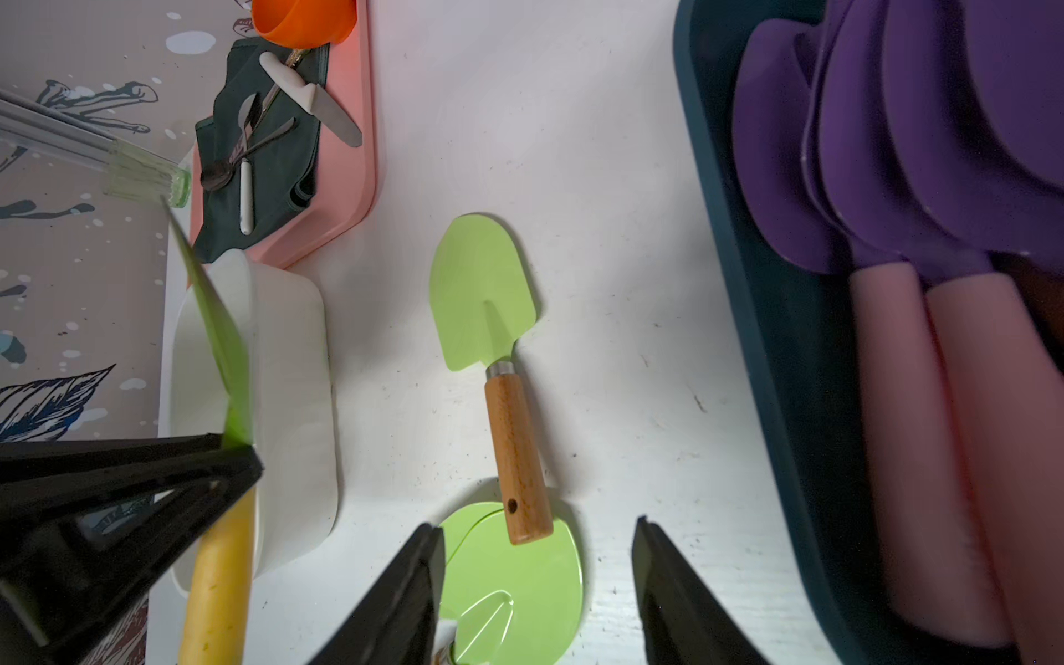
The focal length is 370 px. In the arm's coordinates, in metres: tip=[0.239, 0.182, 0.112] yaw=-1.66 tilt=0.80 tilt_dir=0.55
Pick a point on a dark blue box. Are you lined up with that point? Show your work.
Dark blue box: at (766, 345)
Where the gripper would land if it went straight down: (645, 470)
Gap right in the picture ≈ 0.054 m
Gap up in the picture ≈ 0.048 m
Picture right, in the arm's axes = (cos(yaw), sin(yaw)) = (cos(-1.66), sin(-1.66)) = (-0.089, -0.996)
Picture up, in the arm's axes = (-sin(yaw), cos(yaw)) = (0.996, -0.089)
Move = gap right × picture right + gap up × picture up = 0.054 × (-0.089, -0.996) + 0.048 × (0.996, -0.089) = (0.043, -0.058) m
Target = tip + move = (0.239, 0.182) + (0.043, -0.058) = (0.282, 0.124) m
Length of the move = √(0.043² + (-0.058)²) = 0.072 m
Lined up (within 0.02 m)? 0.072 ≥ 0.02, so no
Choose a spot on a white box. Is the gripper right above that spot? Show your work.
White box: at (288, 345)
Where the gripper would land if it went straight down: (645, 470)
Gap right in the picture ≈ -0.260 m
Gap up in the picture ≈ 0.065 m
Picture right, in the arm's axes = (cos(yaw), sin(yaw)) = (cos(-1.66), sin(-1.66)) = (-0.089, -0.996)
Picture up, in the arm's axes = (-sin(yaw), cos(yaw)) = (0.996, -0.089)
Move = gap right × picture right + gap up × picture up = -0.260 × (-0.089, -0.996) + 0.065 × (0.996, -0.089) = (0.088, 0.253) m
Target = tip + move = (0.239, 0.182) + (0.088, 0.253) = (0.327, 0.435) m
Length of the move = √(0.088² + 0.253²) = 0.268 m
Lined up (within 0.02 m)? 0.268 ≥ 0.02, so no
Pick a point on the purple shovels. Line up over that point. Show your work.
Purple shovels: at (863, 172)
Where the gripper would land if it went straight down: (645, 470)
Gap right in the picture ≈ 0.084 m
Gap up in the picture ≈ 0.102 m
Picture right, in the arm's axes = (cos(yaw), sin(yaw)) = (cos(-1.66), sin(-1.66)) = (-0.089, -0.996)
Picture up, in the arm's axes = (-sin(yaw), cos(yaw)) = (0.996, -0.089)
Move = gap right × picture right + gap up × picture up = 0.084 × (-0.089, -0.996) + 0.102 × (0.996, -0.089) = (0.094, -0.093) m
Target = tip + move = (0.239, 0.182) + (0.094, -0.093) = (0.333, 0.089) m
Length of the move = √(0.094² + (-0.093)²) = 0.132 m
Already lined up (within 0.02 m)? 0.132 ≥ 0.02, so no
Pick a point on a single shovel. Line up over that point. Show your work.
Single shovel: at (489, 299)
Where the gripper would land if it went straight down: (645, 470)
Gap right in the picture ≈ -0.094 m
Gap up in the picture ≈ 0.089 m
Picture right, in the arm's axes = (cos(yaw), sin(yaw)) = (cos(-1.66), sin(-1.66)) = (-0.089, -0.996)
Picture up, in the arm's axes = (-sin(yaw), cos(yaw)) = (0.996, -0.089)
Move = gap right × picture right + gap up × picture up = -0.094 × (-0.089, -0.996) + 0.089 × (0.996, -0.089) = (0.097, 0.086) m
Target = tip + move = (0.239, 0.182) + (0.097, 0.086) = (0.336, 0.268) m
Length of the move = √(0.097² + 0.086²) = 0.130 m
Already lined up (within 0.02 m)? 0.130 ≥ 0.02, so no
